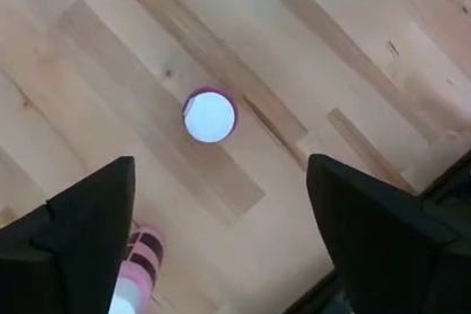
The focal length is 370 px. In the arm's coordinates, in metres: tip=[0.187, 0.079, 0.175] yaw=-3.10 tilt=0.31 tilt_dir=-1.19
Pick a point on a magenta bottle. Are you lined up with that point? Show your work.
Magenta bottle: pixel (209, 116)
Going straight down, the gripper lands at: (233, 136)
Error right in the image: about -0.014 m
Error up in the image: about 0.010 m
Image right, in the arm's axes = (cos(yaw), sin(yaw)) = (cos(-3.10), sin(-3.10)) = (-0.999, -0.042)
Image up, in the arm's axes = (-sin(yaw), cos(yaw)) = (0.042, -0.999)
Move = error right * image right + error up * image up = -0.014 * (-0.999, -0.042) + 0.010 * (0.042, -0.999) = (0.014, -0.009) m
Goal = tip + move = (0.187, 0.079) + (0.014, -0.009) = (0.201, 0.070) m
Distance to move = sqrt(0.014^2 + (-0.009)^2) = 0.017 m
Lined up (within 0.02 m)? 0.017 < 0.02, so yes
